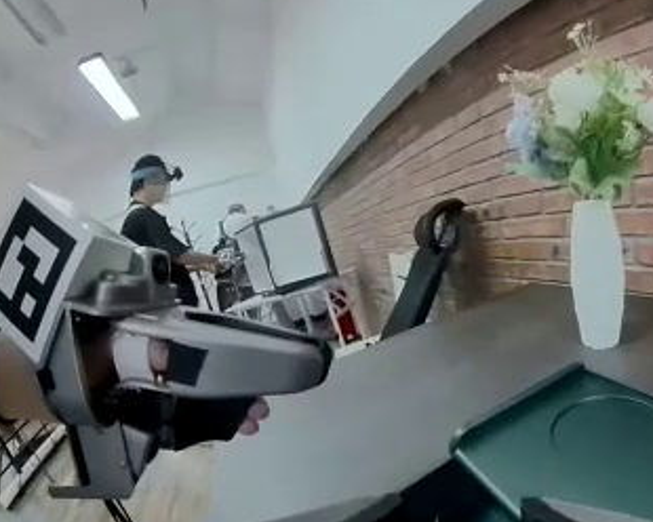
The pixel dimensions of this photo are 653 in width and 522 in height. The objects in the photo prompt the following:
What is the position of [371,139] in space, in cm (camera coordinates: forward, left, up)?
(163.2, -19.7, 60.7)

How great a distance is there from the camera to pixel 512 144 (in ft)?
1.157

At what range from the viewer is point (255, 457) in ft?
1.244

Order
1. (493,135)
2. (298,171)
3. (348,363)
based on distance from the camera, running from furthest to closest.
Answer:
(298,171), (493,135), (348,363)

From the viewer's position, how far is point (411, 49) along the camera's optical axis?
0.869 metres

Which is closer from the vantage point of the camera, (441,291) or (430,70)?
(430,70)

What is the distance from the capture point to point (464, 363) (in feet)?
1.405

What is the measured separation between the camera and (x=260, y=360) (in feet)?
0.514

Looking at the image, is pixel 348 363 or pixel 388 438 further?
pixel 348 363

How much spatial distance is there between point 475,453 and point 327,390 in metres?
0.371

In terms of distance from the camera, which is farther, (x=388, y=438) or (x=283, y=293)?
(x=283, y=293)

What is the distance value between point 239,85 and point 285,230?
289.6 centimetres

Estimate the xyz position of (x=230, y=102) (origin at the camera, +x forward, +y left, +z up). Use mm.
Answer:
(4486, 1350, 2102)

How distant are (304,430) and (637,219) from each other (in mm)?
691

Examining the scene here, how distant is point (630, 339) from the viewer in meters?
0.300

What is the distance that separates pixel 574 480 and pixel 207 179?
16.312ft

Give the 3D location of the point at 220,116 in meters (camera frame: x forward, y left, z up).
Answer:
(4.522, 1.476, 1.913)

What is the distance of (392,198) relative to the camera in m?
1.546

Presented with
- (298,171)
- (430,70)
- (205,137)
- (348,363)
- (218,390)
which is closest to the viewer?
(218,390)

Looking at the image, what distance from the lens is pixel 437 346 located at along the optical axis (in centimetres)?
53.3

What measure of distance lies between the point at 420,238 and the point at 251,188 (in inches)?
154.24

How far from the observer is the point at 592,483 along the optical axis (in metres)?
0.097

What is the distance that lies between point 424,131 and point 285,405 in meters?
1.034
